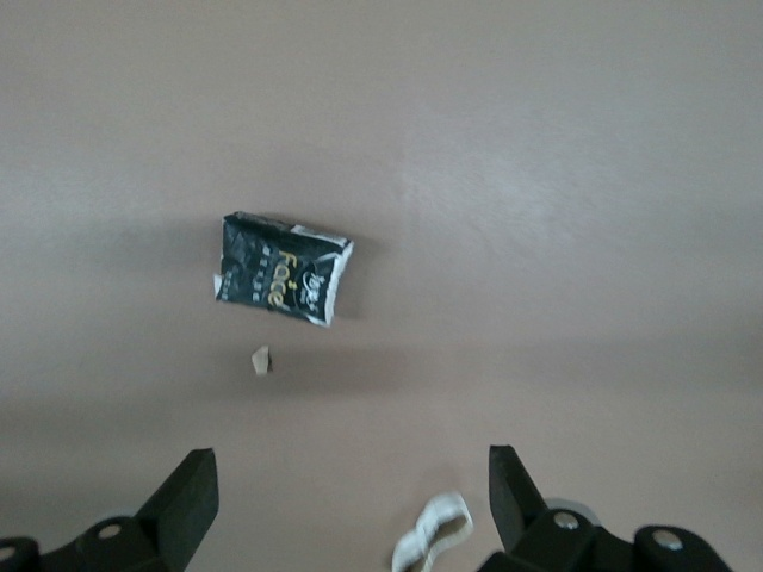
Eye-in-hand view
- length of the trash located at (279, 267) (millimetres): 71
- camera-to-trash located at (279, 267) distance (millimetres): 270
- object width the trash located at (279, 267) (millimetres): 51
